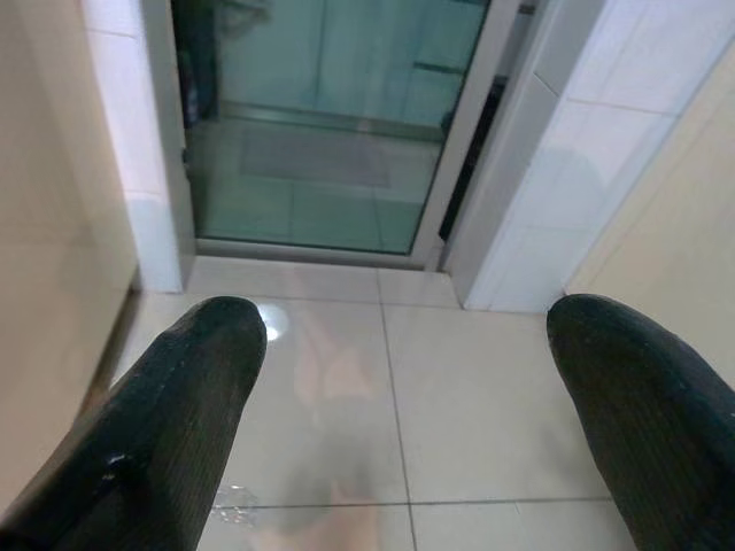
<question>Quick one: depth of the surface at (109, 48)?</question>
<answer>26.5 inches</answer>
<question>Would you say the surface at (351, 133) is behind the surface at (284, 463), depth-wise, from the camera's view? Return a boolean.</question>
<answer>True</answer>
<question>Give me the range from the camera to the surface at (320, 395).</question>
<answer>36.5 inches</answer>
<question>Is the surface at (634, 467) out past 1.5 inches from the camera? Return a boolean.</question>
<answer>True</answer>
